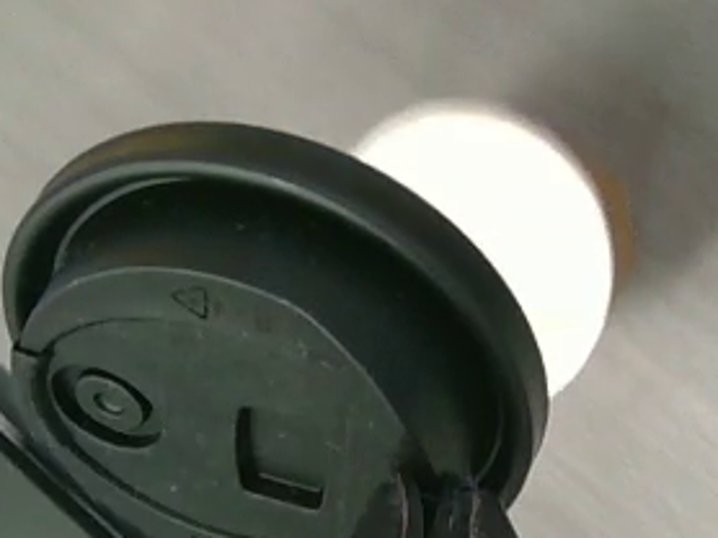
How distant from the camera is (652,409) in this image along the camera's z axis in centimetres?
36.1

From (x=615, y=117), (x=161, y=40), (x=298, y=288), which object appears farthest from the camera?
(x=161, y=40)

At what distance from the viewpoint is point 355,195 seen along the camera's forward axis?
0.136 meters

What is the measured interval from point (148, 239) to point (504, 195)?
0.160 m

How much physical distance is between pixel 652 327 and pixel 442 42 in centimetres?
12.9

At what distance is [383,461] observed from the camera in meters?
0.142

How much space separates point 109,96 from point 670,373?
0.262 metres

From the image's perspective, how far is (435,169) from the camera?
0.959 ft

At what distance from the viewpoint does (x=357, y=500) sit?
0.150m

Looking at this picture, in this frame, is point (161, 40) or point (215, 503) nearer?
point (215, 503)

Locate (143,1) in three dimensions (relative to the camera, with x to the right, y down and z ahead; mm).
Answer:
(-87, -108, 439)

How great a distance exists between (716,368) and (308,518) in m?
0.235

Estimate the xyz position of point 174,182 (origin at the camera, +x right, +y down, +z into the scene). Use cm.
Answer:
(-2.5, -1.1, 14.3)

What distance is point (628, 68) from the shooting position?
35.1 centimetres

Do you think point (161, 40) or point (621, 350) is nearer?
point (621, 350)

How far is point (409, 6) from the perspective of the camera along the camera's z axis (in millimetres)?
386

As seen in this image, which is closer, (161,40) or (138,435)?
(138,435)

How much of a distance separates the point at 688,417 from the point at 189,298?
0.867 feet

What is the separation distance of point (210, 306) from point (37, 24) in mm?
365

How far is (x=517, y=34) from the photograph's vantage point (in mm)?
368

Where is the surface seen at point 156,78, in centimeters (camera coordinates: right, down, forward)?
(-8.3, -7.7, 44.2)

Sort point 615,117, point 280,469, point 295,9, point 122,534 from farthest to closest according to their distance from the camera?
point 122,534 > point 295,9 > point 615,117 > point 280,469

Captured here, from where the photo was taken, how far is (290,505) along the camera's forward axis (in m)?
0.156
